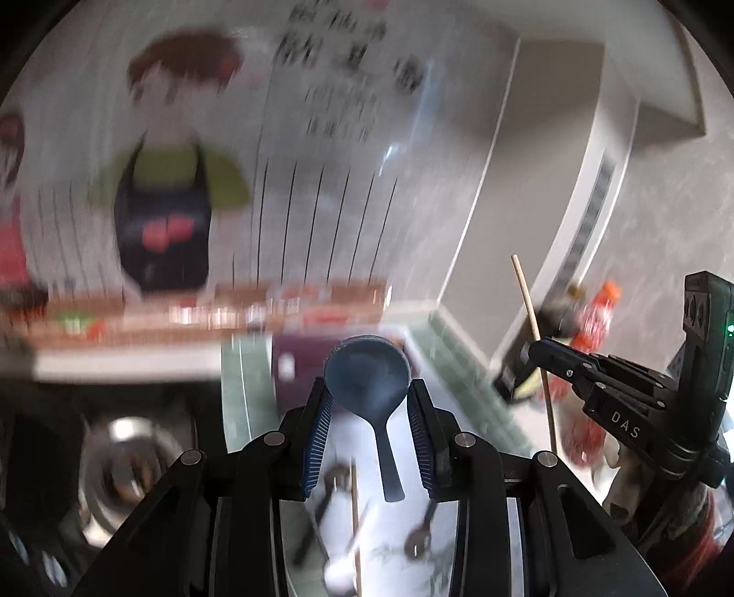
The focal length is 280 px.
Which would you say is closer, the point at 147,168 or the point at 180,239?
the point at 147,168

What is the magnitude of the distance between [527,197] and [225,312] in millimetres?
549

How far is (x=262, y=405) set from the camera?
385 mm

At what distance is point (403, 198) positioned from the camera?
44.7 centimetres

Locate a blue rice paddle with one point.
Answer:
(368, 380)

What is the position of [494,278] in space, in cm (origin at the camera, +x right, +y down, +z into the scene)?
(23.2, -5.9, 48.1)

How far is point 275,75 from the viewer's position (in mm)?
257

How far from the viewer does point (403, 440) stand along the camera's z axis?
392 millimetres

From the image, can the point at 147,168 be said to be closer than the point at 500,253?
Yes

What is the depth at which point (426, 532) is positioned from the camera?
0.897ft

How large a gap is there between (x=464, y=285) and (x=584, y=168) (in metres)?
0.338

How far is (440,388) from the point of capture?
1.619 feet

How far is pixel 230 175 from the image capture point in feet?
1.053

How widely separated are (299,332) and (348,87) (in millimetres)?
358

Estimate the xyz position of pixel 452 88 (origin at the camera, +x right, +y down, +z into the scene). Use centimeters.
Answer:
(13.8, -36.4, 34.3)

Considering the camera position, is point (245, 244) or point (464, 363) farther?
point (464, 363)

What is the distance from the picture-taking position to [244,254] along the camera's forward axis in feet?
1.310

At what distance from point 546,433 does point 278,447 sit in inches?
22.27
